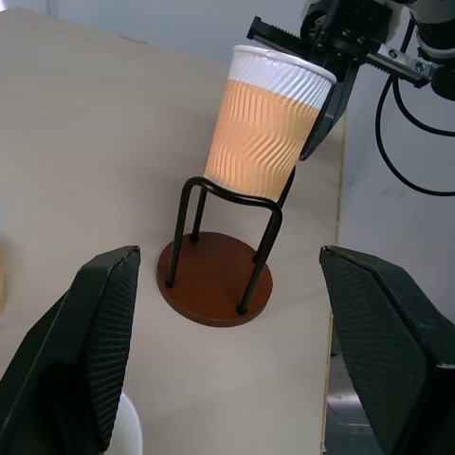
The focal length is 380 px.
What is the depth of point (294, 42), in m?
0.269
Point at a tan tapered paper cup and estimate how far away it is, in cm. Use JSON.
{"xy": [277, 90], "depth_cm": 22.5}
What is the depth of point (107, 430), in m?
0.074
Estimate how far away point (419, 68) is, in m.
0.276
